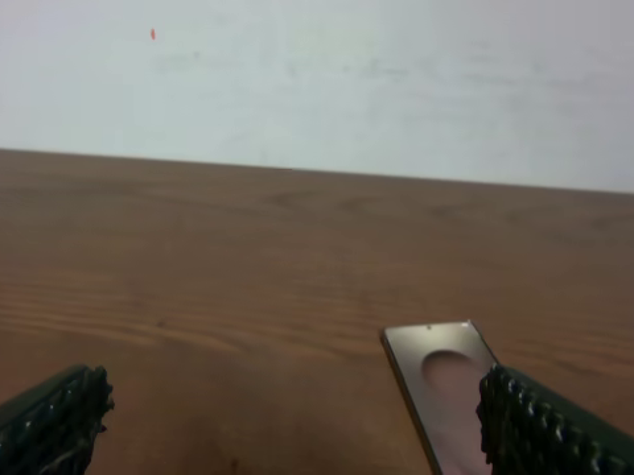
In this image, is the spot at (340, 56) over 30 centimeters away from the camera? yes
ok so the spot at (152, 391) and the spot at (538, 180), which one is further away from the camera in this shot spot at (538, 180)
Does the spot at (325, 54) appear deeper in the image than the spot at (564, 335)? yes
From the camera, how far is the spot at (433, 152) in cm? 60.9
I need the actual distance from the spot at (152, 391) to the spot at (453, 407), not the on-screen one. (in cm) 19.9
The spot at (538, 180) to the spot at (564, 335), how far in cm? 33.5
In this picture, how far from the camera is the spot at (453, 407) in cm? 28.3
